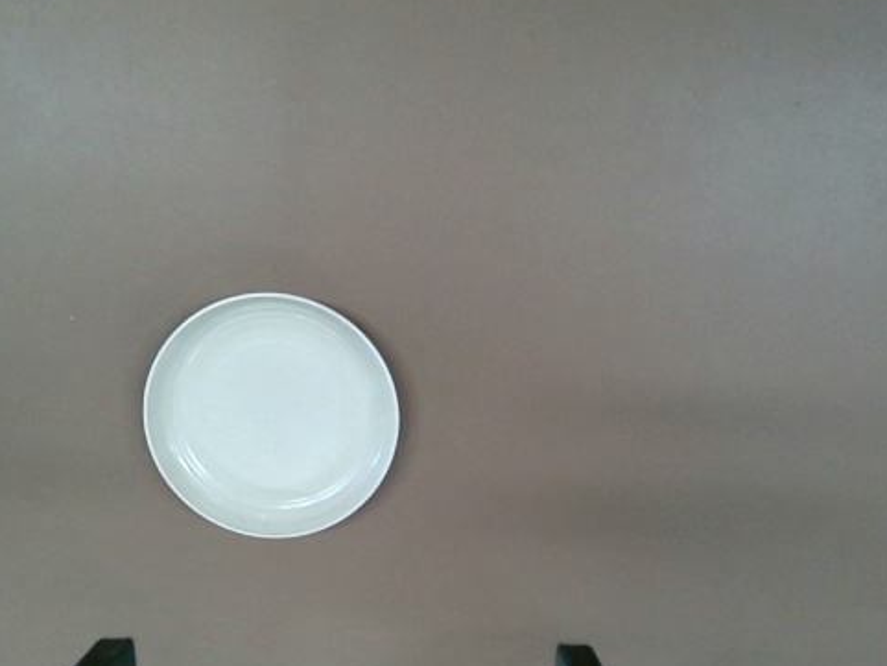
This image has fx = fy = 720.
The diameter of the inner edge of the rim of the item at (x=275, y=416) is 187 mm.
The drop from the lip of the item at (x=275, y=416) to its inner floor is 16 mm.
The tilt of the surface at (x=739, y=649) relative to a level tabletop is 0 deg.
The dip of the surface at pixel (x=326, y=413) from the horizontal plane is 1 deg.
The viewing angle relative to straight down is 9 deg.
